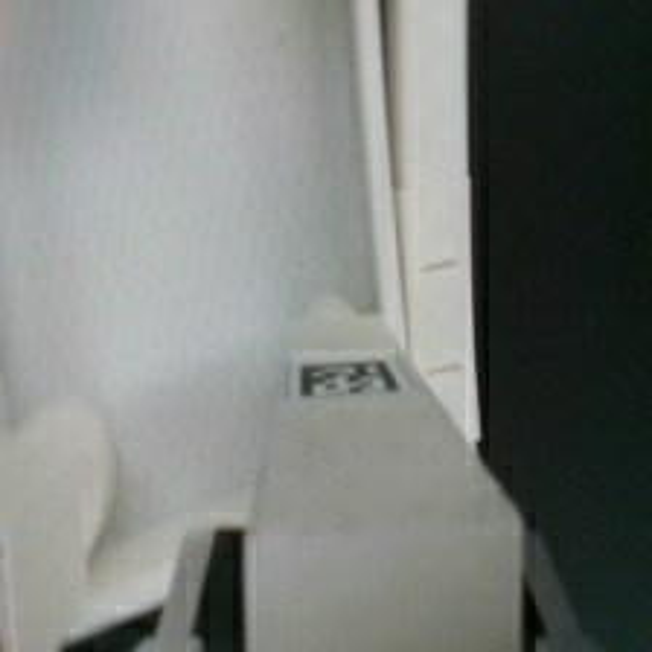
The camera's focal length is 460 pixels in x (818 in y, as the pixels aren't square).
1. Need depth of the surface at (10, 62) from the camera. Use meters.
0.163 meters.
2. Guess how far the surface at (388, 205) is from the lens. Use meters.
0.149 meters from the camera.
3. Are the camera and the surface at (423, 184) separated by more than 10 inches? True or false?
false
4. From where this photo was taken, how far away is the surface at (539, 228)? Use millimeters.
Maybe 179 millimeters.
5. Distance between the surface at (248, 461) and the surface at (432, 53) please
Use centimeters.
Just about 10.9 centimeters.
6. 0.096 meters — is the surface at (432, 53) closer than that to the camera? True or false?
false
